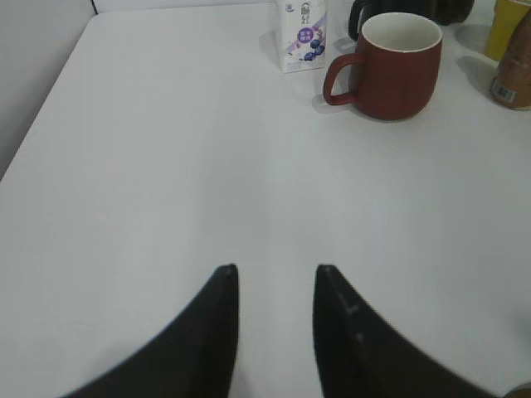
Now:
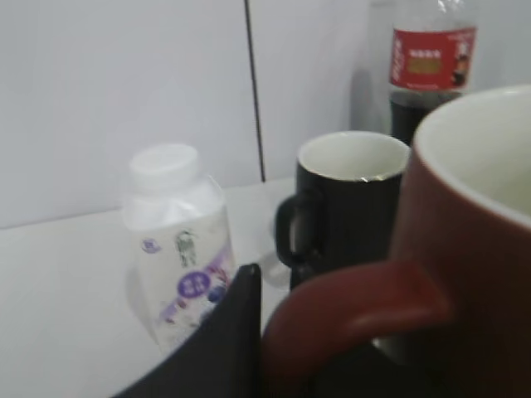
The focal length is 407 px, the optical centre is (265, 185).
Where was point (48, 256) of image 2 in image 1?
[212, 26]
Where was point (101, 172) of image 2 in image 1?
out of view
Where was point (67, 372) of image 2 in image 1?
[238, 74]
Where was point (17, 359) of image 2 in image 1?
[212, 67]
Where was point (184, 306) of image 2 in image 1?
[298, 46]
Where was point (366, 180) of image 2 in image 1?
out of view
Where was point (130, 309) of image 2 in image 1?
[264, 54]
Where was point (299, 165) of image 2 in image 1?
out of view
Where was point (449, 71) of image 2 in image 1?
out of view
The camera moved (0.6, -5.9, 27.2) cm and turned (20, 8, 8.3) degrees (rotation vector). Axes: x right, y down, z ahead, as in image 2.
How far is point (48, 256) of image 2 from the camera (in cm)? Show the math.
Match in image 1: (212, 26)
Lens distortion: small
With the camera's turn undone = (212, 26) rotated by (-20, -8, -8.3) degrees = (146, 186)
Parallax in x = 146 - 48 = 98 px
Pixels from centre = 146 - 265 = -119 px
Depth = (focal length × move right - pixels from centre × move ahead) / parallax = (407 × 0.6 - (-119) × 27.2) / 98 = (244.2 - (-3236.8)) / 98 = 3481 / 98 = 35.5 cm
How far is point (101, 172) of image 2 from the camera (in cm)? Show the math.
Match in image 1: out of view, so can't triangulate
Depth ≈ 40.5 cm
